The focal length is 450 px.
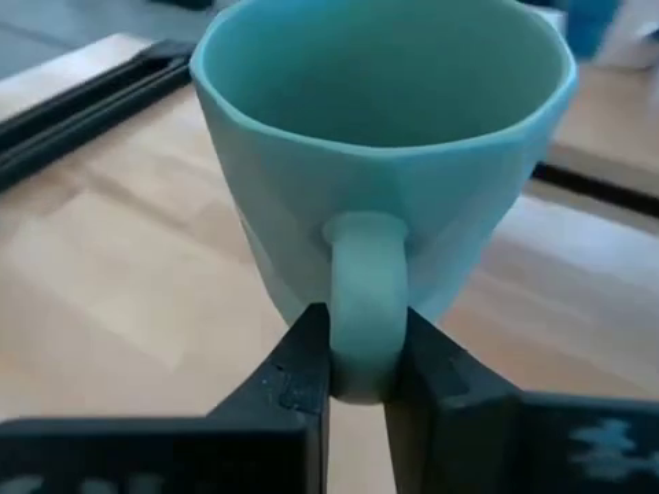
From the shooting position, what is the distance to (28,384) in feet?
0.837

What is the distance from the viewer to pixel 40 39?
218.7cm

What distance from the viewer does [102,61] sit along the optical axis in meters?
0.542

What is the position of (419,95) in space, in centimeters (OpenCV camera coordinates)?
(2.9, -4.9, 14.5)

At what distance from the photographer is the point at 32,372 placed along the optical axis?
0.856 feet

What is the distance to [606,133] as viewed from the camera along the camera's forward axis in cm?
44.0

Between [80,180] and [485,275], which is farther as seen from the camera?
[80,180]

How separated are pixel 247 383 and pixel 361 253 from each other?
0.111ft

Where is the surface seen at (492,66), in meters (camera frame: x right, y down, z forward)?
(0.045, -0.051, 0.128)

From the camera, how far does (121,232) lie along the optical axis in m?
0.351

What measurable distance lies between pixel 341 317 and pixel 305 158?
30 millimetres

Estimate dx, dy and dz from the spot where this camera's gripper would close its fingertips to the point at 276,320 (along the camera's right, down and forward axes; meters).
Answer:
(-0.040, 0.031, 0.195)

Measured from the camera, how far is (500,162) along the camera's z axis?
0.090 metres

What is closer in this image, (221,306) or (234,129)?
(234,129)

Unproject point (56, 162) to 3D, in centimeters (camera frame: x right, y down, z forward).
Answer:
(-26.0, -8.1, 40.9)

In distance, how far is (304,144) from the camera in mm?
81

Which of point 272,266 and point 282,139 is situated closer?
point 282,139

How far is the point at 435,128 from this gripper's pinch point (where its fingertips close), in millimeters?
75

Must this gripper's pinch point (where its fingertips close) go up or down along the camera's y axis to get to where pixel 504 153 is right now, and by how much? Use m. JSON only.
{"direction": "up", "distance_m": 0.037}

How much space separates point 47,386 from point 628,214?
0.476 m

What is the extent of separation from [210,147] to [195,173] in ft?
0.145

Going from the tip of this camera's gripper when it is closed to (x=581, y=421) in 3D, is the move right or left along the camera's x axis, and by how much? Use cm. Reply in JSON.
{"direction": "right", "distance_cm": 1.6}

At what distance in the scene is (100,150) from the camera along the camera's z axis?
429mm

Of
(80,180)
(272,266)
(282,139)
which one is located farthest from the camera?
(80,180)

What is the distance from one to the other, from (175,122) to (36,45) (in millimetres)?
2259

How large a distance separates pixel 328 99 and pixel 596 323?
10.89 inches

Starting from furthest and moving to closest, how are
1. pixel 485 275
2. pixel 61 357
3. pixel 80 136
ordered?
pixel 80 136 > pixel 485 275 > pixel 61 357
